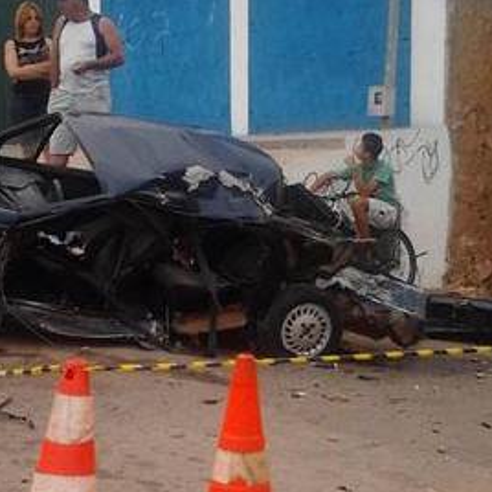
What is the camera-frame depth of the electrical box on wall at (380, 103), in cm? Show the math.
Edge pixels: (380, 84), (380, 118)
Actual size parallel to the image plane ~ 30.4 cm
Size in the image = 118 - 84 = 34 px
Focal length ~ 1300 px
Depth = focal length * actual size / size in the image = 1300 * 30.4 / 34 = 1162.4 cm
